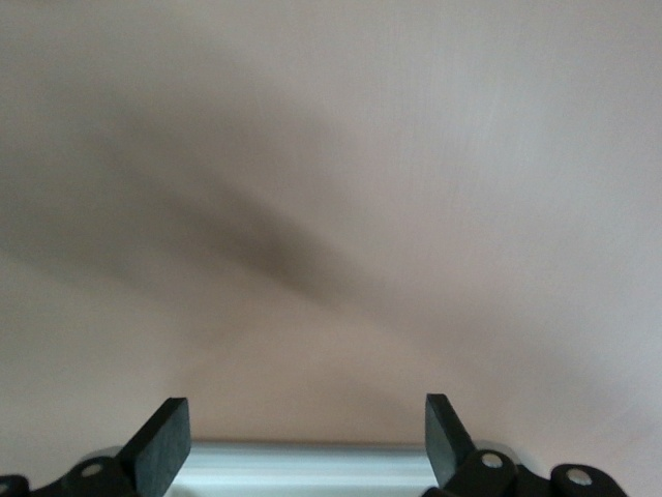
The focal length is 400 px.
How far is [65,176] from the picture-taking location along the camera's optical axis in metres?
0.219

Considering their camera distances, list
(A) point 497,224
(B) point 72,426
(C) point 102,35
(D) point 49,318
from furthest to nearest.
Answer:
(B) point 72,426, (D) point 49,318, (A) point 497,224, (C) point 102,35

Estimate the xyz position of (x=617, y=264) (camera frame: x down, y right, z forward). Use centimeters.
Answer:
(0.7, 17.3, 24.3)

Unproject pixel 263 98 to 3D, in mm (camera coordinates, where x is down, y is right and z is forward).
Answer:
(-79, -37, 206)

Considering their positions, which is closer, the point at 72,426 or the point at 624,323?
the point at 624,323

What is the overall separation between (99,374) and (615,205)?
342mm

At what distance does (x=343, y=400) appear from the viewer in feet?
0.917

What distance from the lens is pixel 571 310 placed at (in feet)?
0.836

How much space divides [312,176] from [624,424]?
0.944 feet

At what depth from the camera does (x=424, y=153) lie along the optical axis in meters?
0.217

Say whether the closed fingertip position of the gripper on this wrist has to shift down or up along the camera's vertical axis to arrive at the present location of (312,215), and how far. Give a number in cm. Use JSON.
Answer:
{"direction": "up", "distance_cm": 8.3}

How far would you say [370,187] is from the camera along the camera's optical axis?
8.82 inches

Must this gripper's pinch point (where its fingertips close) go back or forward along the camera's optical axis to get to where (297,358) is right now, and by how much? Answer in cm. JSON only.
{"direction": "forward", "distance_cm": 10.2}

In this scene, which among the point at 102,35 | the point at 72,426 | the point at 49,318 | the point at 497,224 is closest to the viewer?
the point at 102,35

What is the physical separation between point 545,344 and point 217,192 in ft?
0.754

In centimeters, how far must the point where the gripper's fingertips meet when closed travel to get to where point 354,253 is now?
9.9

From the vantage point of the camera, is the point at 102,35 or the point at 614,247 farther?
the point at 614,247

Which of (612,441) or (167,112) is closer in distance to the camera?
(167,112)

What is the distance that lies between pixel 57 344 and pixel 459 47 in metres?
0.299

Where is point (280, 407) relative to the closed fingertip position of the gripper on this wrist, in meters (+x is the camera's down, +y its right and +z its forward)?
(0.046, -0.027, 0.117)

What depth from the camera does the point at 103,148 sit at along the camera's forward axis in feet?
0.703

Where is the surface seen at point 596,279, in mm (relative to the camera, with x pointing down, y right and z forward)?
(16, 163, 247)

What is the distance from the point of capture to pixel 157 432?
0.125 meters

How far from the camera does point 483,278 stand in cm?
24.5

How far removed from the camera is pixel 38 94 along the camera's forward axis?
20.4 centimetres

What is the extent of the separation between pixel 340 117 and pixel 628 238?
18.5 centimetres

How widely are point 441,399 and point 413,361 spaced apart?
13.1 centimetres
